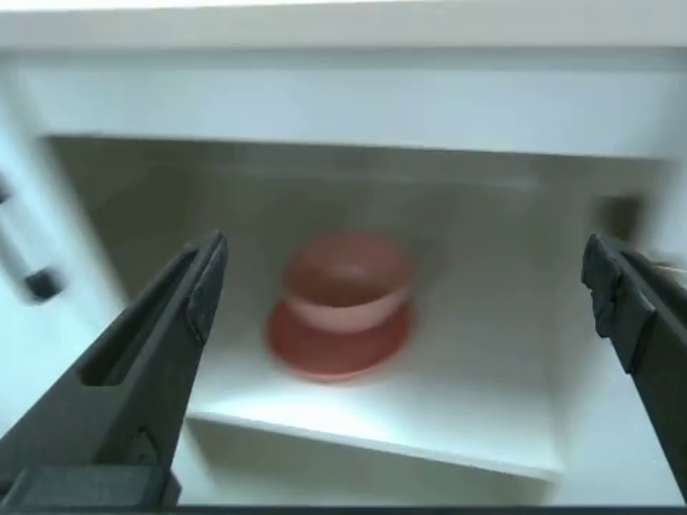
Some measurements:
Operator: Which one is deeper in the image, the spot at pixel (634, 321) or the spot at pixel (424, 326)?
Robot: The spot at pixel (424, 326).
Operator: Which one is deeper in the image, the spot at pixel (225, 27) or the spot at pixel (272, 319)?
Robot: The spot at pixel (272, 319).
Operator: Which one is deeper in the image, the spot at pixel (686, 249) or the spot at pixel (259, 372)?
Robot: The spot at pixel (259, 372).
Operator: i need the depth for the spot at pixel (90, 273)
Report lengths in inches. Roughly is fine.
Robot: 14 inches.
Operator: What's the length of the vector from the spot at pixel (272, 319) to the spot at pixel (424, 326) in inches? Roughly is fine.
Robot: 7 inches.
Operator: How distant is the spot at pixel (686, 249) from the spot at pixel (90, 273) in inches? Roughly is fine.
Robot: 14 inches.
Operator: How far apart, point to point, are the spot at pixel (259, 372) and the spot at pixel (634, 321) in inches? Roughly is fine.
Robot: 17 inches.
